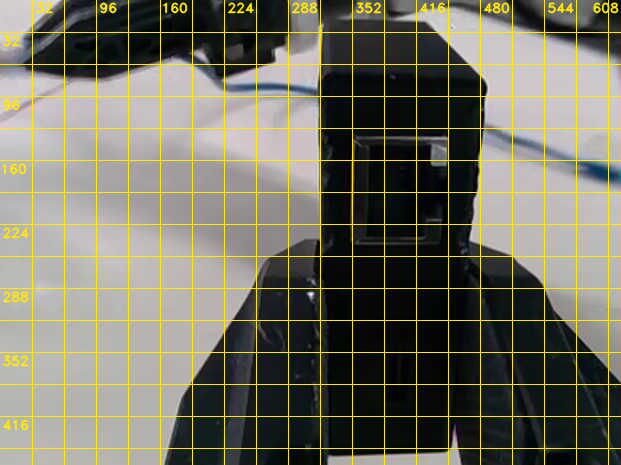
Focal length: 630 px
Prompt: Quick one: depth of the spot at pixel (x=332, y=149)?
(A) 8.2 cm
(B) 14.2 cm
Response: A

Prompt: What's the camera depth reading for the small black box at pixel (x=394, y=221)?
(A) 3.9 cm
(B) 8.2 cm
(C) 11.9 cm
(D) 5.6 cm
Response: B

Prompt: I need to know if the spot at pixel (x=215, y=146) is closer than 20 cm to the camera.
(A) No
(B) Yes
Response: A

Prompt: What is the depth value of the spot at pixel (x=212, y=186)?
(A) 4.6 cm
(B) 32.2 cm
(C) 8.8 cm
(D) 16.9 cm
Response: B

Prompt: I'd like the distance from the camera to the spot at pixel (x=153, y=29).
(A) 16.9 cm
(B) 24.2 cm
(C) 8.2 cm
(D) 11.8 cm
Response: B

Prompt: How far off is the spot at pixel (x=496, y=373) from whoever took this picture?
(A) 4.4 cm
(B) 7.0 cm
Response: B

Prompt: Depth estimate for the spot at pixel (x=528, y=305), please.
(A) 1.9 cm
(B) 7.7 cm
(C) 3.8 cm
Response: B

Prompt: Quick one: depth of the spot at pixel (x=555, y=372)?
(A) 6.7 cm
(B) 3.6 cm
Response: A

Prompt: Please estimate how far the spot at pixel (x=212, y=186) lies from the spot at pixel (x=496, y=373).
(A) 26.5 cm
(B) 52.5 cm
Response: A

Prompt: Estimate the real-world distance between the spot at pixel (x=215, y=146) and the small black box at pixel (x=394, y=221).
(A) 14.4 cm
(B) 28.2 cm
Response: B

